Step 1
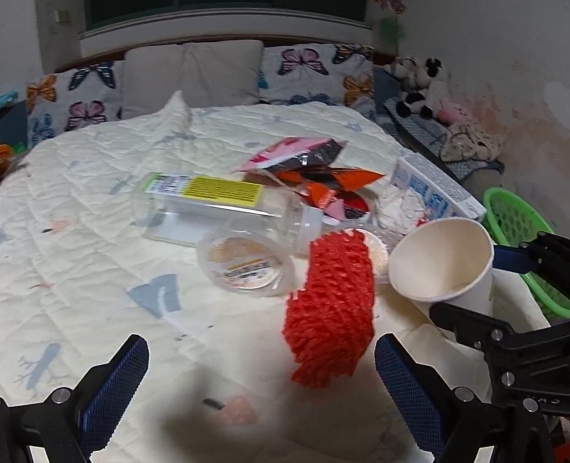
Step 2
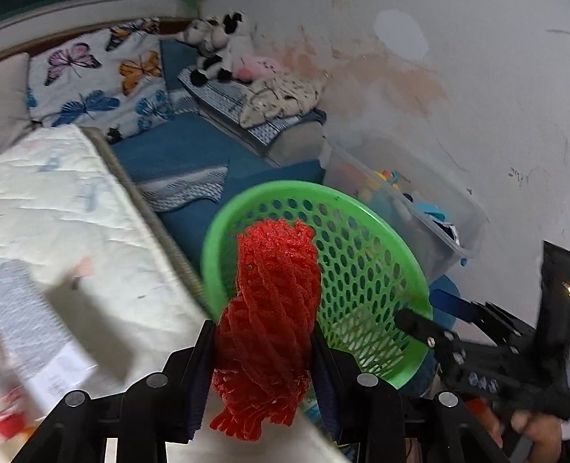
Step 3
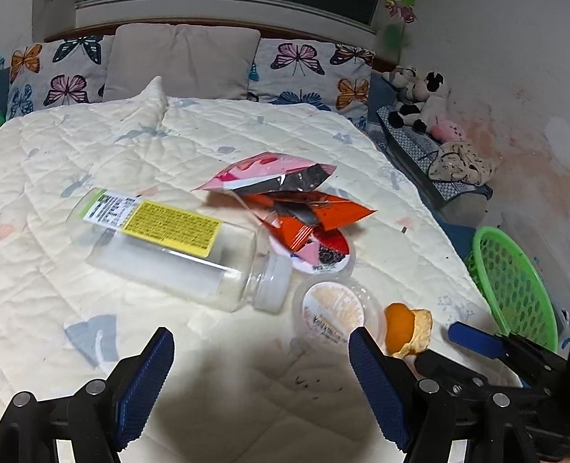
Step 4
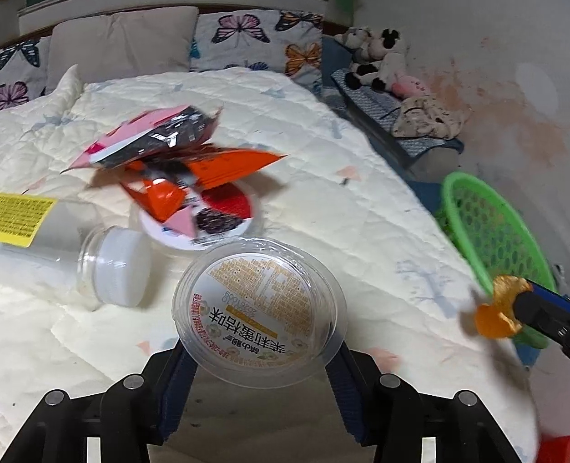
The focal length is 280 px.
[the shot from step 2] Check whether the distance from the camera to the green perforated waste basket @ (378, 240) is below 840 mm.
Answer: Yes.
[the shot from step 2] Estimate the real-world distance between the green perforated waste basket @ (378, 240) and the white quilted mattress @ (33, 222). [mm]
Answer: I'd say 436 mm.
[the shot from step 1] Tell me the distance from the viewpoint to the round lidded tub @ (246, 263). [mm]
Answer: I'd say 191 mm.
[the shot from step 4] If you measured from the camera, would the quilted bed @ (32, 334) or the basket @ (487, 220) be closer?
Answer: I'd say the quilted bed.
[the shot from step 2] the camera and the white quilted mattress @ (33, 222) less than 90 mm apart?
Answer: No.
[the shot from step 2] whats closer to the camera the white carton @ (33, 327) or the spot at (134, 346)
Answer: Should be the white carton @ (33, 327).
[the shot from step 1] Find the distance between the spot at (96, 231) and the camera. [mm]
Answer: Its depth is about 250 mm.
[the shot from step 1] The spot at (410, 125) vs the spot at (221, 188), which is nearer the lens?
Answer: The nearer one is the spot at (221, 188).
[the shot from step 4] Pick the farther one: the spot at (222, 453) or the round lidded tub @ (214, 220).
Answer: The more distant is the round lidded tub @ (214, 220).
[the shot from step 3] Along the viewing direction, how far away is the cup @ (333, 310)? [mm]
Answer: Close to 191 mm.
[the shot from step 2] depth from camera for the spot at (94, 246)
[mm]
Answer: Maybe 224 mm.
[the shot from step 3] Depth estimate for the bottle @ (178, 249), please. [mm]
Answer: 158 mm or so.
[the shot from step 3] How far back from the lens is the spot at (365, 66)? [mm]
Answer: Roughly 1073 mm.
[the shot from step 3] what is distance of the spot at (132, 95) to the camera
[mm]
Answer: That's 858 mm.
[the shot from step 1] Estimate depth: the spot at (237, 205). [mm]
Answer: The spot at (237, 205) sits about 206 mm away.
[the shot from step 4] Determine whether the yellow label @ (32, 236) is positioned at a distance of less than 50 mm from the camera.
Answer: No.
